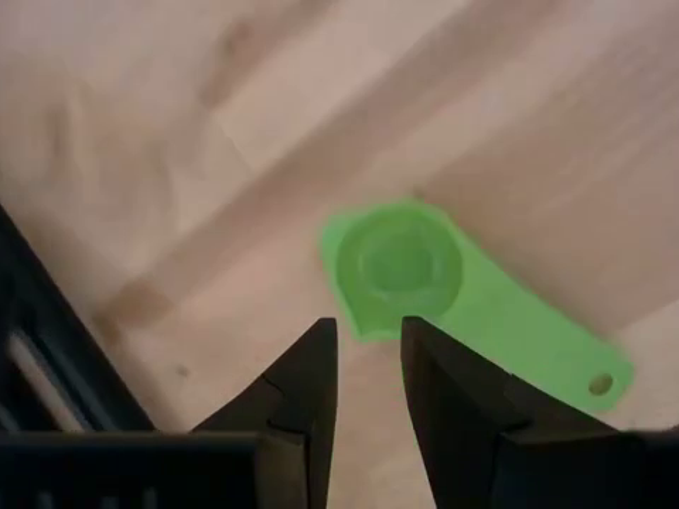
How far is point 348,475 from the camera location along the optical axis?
226 millimetres

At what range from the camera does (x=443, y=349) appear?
0.084 meters

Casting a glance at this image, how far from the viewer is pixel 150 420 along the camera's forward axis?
239mm

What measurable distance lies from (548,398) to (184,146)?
0.198 m

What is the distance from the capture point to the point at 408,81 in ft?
0.631

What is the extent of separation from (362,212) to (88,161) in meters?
0.144

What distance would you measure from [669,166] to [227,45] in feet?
0.621

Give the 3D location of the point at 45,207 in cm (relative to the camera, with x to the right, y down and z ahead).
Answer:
(-15.7, -2.5, 23.9)

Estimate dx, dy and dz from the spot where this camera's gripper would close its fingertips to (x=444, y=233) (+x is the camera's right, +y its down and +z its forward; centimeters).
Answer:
(3.8, -2.9, 8.8)

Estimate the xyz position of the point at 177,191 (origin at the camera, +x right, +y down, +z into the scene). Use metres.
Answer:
(-0.079, -0.031, 0.222)

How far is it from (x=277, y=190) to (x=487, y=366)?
0.153m

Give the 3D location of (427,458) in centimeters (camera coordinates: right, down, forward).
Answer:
(1.7, 3.9, 8.6)

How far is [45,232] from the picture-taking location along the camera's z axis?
0.241 meters

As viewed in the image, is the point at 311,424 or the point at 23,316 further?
the point at 23,316

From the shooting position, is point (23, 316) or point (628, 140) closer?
point (628, 140)

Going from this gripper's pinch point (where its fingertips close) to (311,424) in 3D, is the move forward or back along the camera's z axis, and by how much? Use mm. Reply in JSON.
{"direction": "back", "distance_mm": 45}

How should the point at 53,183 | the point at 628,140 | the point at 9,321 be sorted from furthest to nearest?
the point at 53,183, the point at 9,321, the point at 628,140

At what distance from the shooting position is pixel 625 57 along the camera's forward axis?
0.574ft

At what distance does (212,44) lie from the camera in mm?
207

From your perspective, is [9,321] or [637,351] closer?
[637,351]

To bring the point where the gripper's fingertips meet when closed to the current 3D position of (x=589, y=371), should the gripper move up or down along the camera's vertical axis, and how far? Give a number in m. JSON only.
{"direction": "down", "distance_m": 0.028}

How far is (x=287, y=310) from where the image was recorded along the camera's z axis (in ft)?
0.719

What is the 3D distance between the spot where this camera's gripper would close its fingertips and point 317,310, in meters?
0.108

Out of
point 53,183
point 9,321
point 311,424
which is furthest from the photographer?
point 53,183

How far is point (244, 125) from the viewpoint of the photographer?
210mm

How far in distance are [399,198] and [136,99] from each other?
136 millimetres

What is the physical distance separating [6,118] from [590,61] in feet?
0.916
